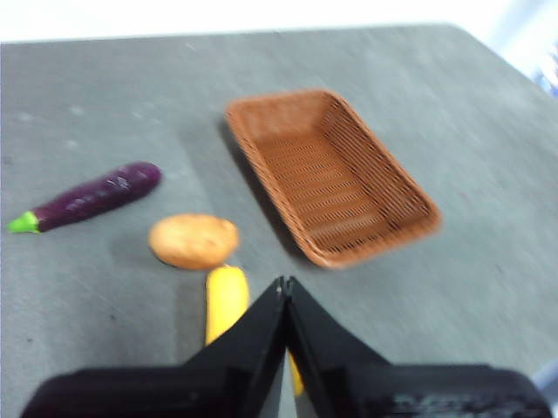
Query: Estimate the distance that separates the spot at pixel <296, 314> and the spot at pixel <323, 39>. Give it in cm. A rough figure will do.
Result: ~86cm
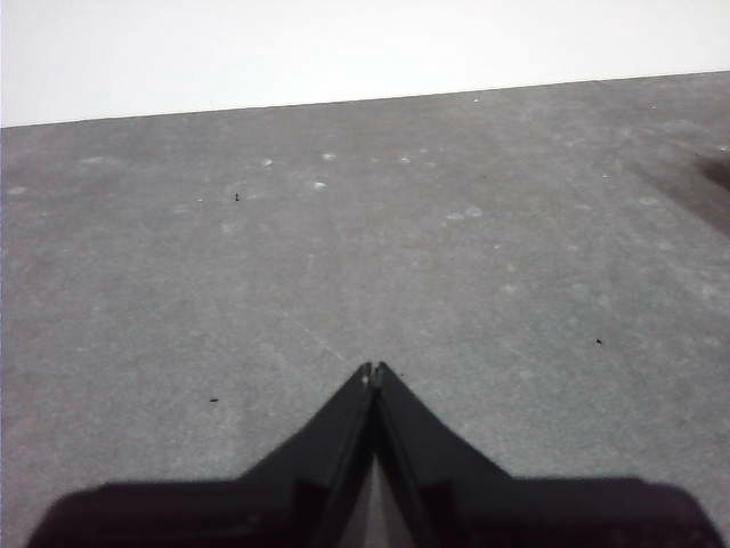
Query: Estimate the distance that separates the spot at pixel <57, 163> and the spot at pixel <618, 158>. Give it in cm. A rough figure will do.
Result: ~59cm
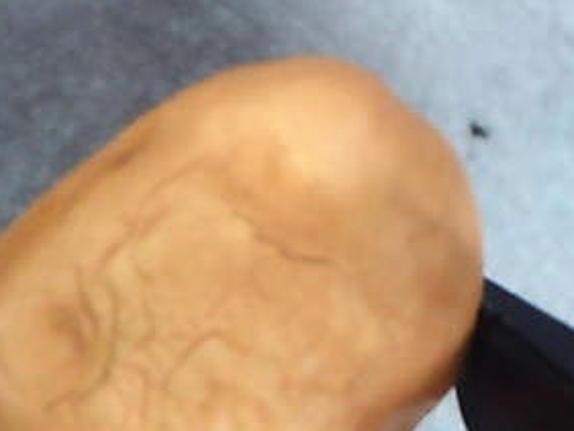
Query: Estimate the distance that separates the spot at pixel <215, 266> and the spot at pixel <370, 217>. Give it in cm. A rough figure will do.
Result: ~2cm
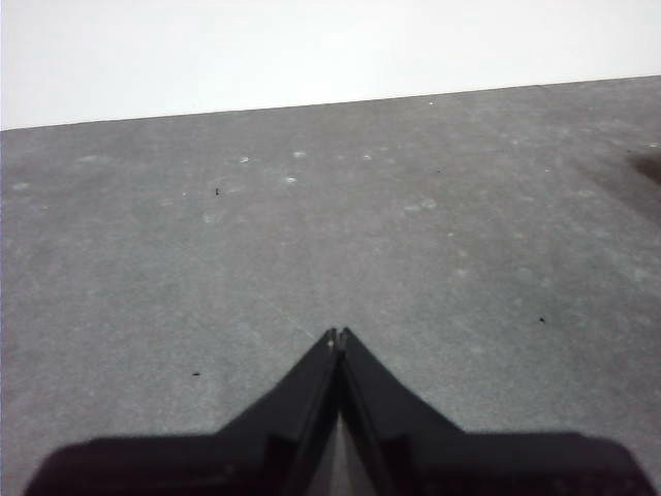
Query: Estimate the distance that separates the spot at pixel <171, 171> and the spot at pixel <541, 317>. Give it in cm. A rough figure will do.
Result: ~41cm
